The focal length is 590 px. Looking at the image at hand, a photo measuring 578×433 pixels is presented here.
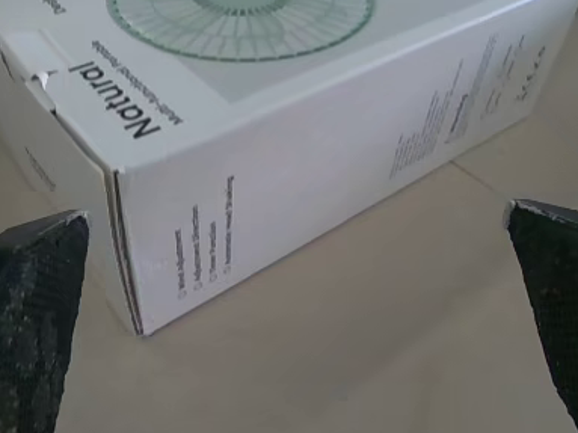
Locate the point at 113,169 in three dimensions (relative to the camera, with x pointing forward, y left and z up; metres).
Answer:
(0.164, 0.050, 0.013)

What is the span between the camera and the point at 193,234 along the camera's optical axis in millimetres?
200

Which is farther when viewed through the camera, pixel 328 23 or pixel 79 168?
pixel 328 23

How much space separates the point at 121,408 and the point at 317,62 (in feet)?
0.450

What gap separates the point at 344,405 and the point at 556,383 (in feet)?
0.423

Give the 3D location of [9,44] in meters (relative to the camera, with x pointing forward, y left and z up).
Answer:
(0.204, 0.101, 0.062)

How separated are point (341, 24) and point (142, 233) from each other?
0.370 ft

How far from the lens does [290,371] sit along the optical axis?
0.217 metres

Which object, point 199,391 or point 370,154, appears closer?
point 199,391

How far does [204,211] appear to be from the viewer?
7.73 inches

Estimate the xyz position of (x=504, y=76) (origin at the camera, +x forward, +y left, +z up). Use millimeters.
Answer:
(281, -102, 67)

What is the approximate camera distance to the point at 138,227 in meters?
0.180

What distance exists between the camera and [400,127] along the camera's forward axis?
0.811 feet

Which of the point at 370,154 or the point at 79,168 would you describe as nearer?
the point at 79,168

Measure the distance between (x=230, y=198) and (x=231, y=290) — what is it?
2.03 inches

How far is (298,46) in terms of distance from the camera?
0.706 ft

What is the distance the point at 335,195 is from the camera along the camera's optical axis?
24.6cm

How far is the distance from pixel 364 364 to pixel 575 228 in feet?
0.483

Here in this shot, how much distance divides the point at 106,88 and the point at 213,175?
0.153 feet

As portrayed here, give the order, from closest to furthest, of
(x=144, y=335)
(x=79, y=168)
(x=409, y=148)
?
(x=79, y=168) → (x=144, y=335) → (x=409, y=148)

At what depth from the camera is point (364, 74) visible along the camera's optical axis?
8.24 inches

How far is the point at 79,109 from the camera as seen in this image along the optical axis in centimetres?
18.2

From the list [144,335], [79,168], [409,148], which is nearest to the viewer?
[79,168]
